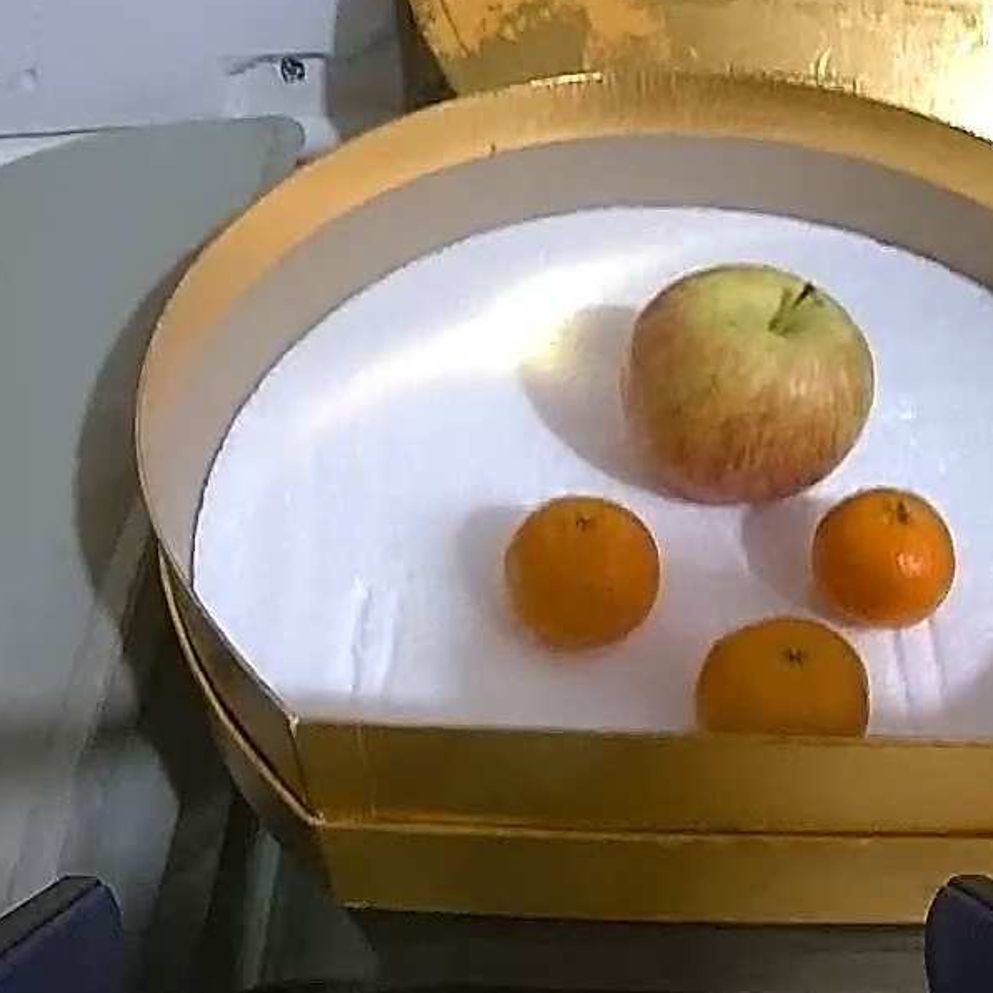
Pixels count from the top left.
The apple is approximately 0.079 m in width.
Comparing the gold box with the apple, the object at greater depth is the apple.
The vector from the gold box at (738, 752) to the apple at (748, 382) has a length of 0.135 m.
